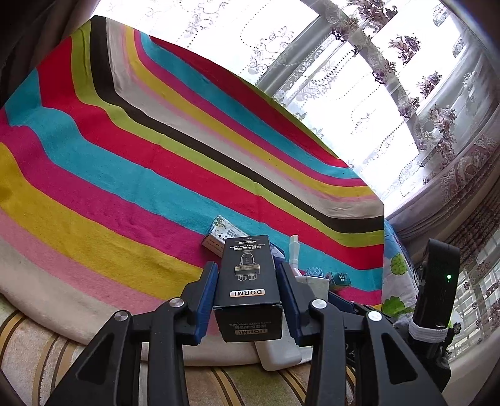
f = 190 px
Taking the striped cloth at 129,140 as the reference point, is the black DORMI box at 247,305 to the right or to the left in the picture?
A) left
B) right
B) right
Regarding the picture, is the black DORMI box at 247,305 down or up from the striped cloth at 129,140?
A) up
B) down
B) down
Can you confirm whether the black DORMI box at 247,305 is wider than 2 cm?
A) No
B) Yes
B) Yes
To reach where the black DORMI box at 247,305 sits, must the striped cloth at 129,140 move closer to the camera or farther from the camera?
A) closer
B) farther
A) closer
